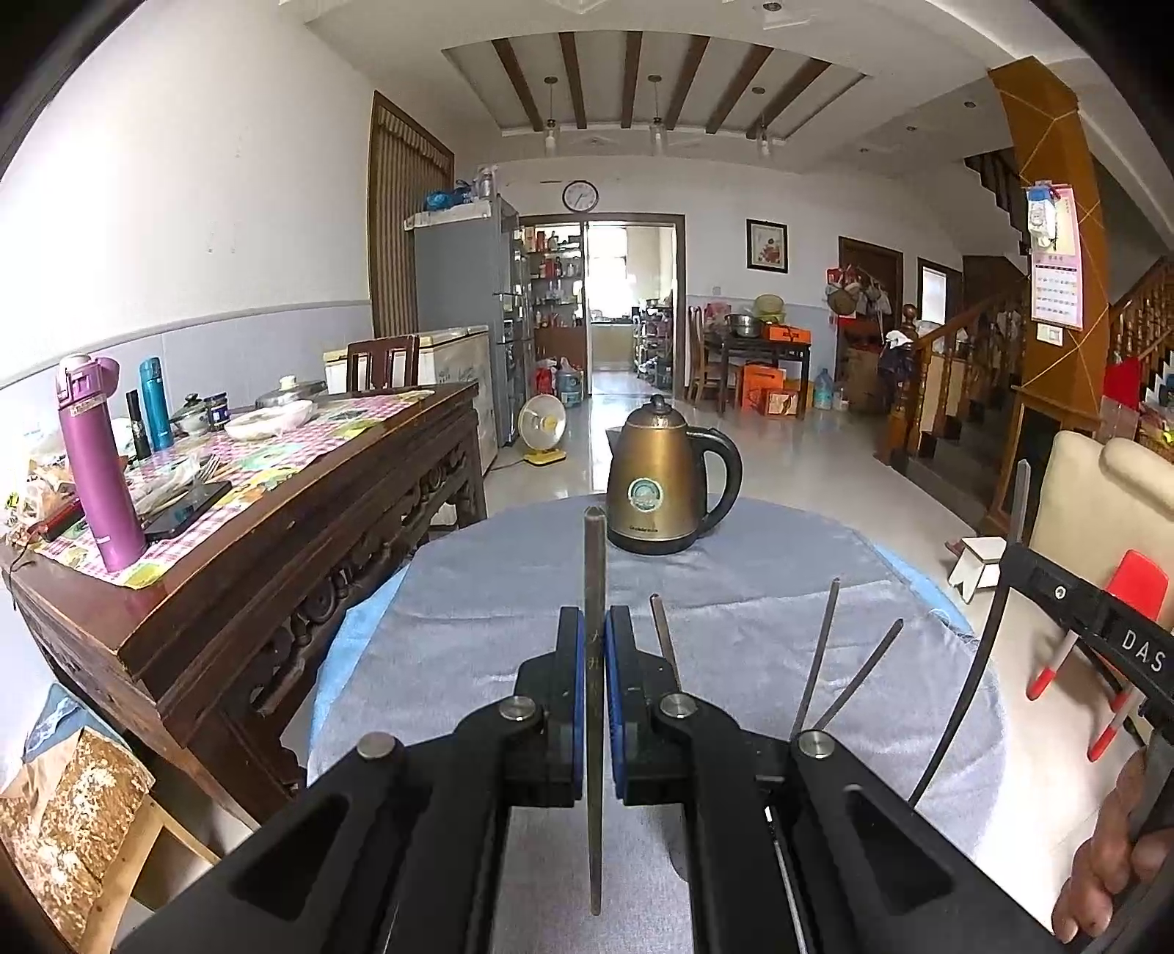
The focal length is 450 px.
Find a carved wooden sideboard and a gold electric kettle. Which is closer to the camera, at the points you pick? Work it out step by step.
Carved wooden sideboard: pixel (230, 627), depth ≈ 32.1 cm
Gold electric kettle: pixel (658, 494), depth ≈ 66.4 cm
Comparison: 32.1 < 66.4
Closer to the camera: carved wooden sideboard
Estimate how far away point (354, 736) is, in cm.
36.6
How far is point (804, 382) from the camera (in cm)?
398.2
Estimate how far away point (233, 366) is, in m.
1.235
